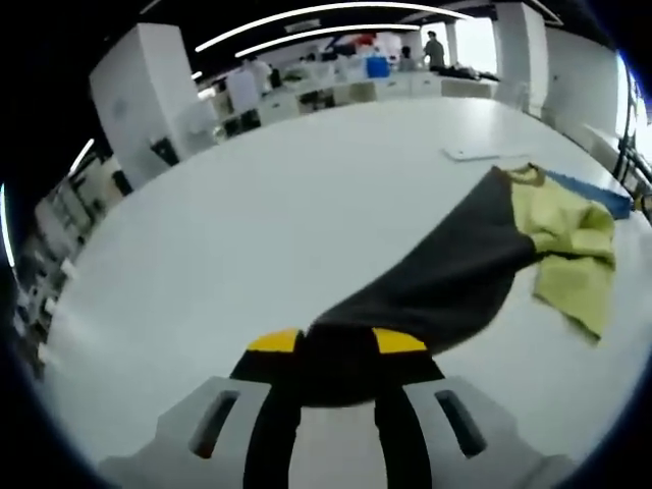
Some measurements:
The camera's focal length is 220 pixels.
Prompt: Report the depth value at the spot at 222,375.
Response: 6.2 in

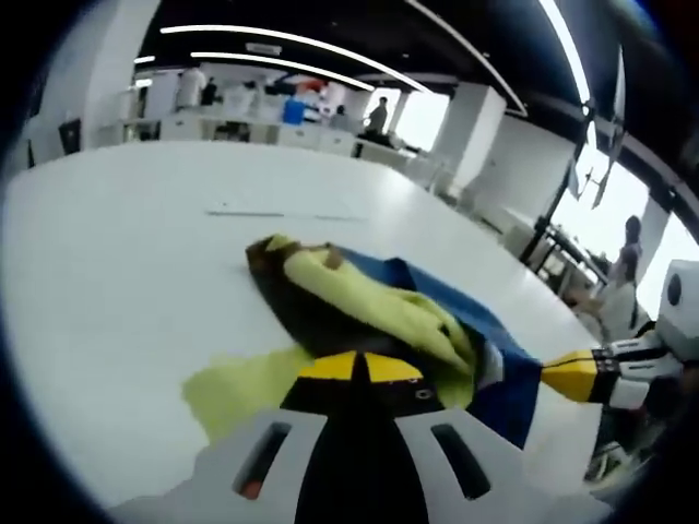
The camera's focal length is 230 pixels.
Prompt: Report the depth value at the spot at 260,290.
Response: 8.4 in

